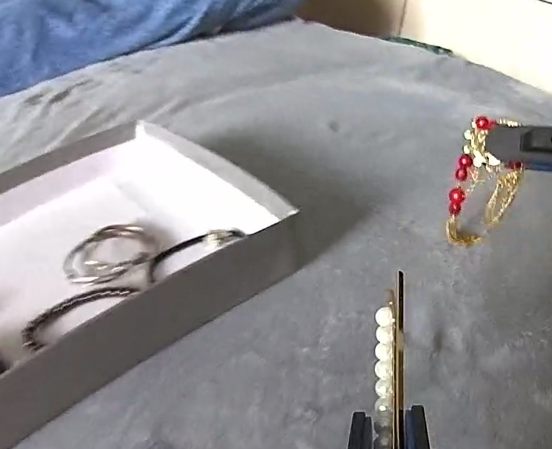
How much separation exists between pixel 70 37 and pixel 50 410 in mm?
865

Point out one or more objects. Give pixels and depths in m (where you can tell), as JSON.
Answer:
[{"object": "pearl hair clip", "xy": [386, 357]}, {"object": "rumpled blue blanket", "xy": [59, 13], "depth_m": 0.797}, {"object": "bed", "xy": [537, 343], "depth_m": 0.186}, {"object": "shallow grey tray", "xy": [214, 284], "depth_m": 0.199}, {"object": "necklace", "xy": [482, 189]}]

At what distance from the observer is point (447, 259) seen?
0.814 feet

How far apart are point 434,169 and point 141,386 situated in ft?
0.927

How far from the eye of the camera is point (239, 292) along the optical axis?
0.700ft

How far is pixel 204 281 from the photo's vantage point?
0.636ft

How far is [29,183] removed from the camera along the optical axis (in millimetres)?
295

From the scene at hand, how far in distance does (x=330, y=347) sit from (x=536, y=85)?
1.275 meters

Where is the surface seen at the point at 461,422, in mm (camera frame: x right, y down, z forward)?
(71, 77, 153)

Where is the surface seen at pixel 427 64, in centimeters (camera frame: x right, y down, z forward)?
(23.6, -27.8, 70.1)

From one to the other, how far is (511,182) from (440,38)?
136.9 centimetres

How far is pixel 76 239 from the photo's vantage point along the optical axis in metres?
0.268

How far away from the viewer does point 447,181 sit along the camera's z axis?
338mm

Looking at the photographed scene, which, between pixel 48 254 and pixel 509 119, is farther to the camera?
pixel 509 119

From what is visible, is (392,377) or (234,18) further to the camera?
(234,18)

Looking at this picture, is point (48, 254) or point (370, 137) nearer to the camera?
point (48, 254)

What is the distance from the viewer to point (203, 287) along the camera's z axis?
0.640 feet

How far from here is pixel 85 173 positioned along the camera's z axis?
323mm
